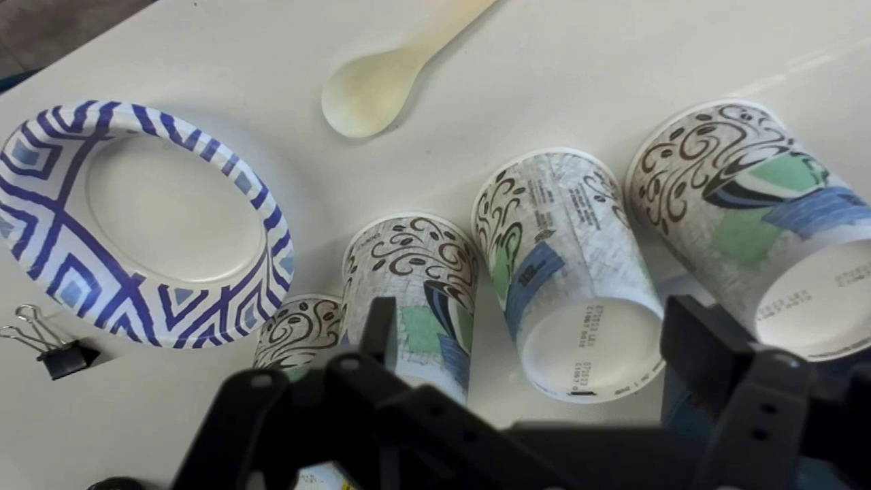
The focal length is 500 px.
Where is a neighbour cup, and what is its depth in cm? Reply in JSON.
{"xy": [579, 301], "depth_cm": 18.6}
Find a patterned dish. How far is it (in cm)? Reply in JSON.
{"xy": [171, 312], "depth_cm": 31.0}
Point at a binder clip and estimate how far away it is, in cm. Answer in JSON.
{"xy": [64, 358], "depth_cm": 34.6}
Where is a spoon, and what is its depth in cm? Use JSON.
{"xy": [367, 87], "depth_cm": 24.6}
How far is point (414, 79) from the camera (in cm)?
24.5
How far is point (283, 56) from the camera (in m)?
0.244
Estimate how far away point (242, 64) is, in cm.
24.6
